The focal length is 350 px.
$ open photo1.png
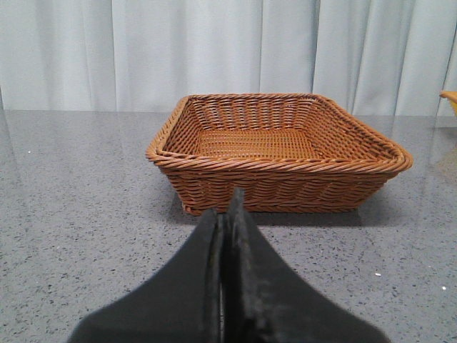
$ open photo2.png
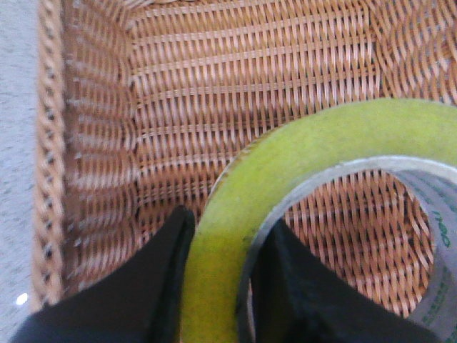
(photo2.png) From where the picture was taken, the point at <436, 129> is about 9 cm away.
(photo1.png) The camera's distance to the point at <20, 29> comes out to 72 cm.
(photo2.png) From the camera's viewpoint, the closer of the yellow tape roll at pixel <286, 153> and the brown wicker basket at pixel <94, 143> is the yellow tape roll.
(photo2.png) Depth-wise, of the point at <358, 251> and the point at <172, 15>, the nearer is the point at <358, 251>.
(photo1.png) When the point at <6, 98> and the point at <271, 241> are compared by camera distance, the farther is the point at <6, 98>.
